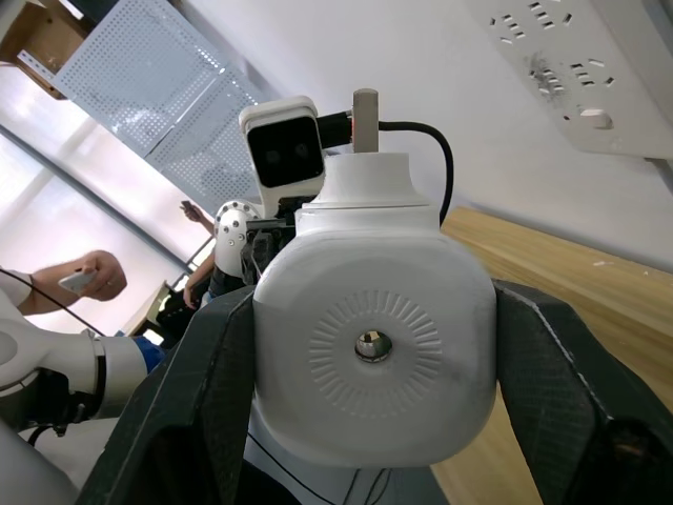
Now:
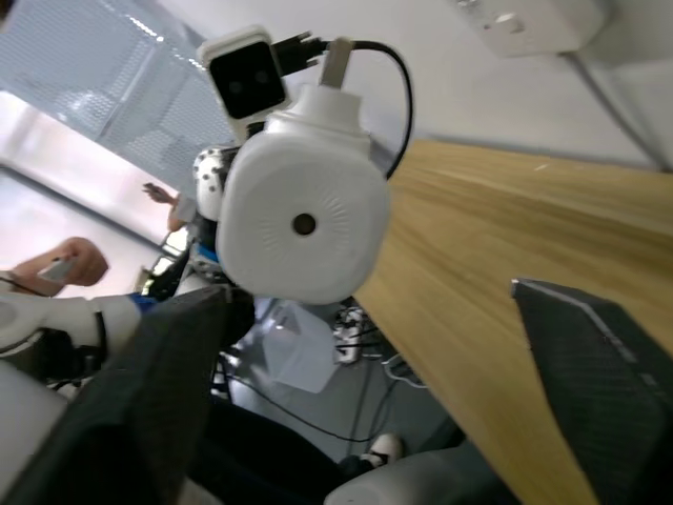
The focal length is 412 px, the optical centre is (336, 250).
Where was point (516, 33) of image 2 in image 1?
[602, 130]
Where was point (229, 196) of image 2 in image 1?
moved
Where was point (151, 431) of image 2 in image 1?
on the gripper
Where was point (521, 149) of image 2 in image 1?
[575, 239]
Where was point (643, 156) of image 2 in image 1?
out of view
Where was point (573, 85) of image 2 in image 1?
[653, 188]
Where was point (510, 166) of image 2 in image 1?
[562, 256]
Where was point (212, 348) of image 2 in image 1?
on the gripper
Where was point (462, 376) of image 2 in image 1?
[485, 491]
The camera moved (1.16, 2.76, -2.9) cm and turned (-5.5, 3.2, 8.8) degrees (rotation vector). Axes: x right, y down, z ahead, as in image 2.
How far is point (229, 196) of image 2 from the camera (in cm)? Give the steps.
Match in image 1: it moved, so can't triangulate
Depth ≈ 12.8 cm
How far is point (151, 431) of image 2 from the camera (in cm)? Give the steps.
Match in image 1: it moves with the camera, so can't triangulate
Depth ≈ 6.4 cm
